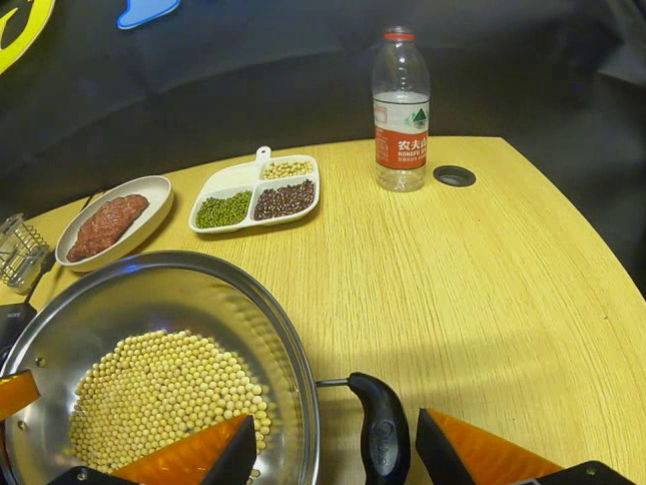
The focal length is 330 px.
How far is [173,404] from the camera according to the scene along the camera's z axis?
0.197 meters

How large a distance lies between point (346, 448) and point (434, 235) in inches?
9.31

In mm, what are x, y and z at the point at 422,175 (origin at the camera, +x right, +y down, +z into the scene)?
(120, -95, 377)

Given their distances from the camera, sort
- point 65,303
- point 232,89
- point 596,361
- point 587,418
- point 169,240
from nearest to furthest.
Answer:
1. point 587,418
2. point 596,361
3. point 65,303
4. point 169,240
5. point 232,89

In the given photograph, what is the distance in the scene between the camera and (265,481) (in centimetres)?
14.5

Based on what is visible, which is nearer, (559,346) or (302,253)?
(559,346)

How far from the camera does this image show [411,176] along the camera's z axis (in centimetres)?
37.0

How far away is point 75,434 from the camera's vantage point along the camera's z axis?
6.64 inches

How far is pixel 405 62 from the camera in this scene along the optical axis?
0.911 ft

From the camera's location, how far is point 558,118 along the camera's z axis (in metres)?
0.430

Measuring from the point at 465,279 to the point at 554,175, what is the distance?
455 millimetres

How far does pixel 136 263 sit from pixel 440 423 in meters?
0.244

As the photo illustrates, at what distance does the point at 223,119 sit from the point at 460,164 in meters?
0.379

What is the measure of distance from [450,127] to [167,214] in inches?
18.79

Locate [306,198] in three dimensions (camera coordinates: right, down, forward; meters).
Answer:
(-0.018, -0.058, 0.372)

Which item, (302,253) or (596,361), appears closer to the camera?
(596,361)

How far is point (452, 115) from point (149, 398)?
0.587 meters

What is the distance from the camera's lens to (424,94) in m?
0.299

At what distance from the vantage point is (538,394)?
0.552 ft

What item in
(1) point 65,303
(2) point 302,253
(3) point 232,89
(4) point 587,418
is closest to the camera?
(4) point 587,418

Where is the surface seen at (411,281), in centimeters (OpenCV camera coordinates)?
(7.7, 3.7, 27.2)

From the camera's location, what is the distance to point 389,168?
14.52 inches

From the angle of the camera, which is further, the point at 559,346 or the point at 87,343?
the point at 87,343
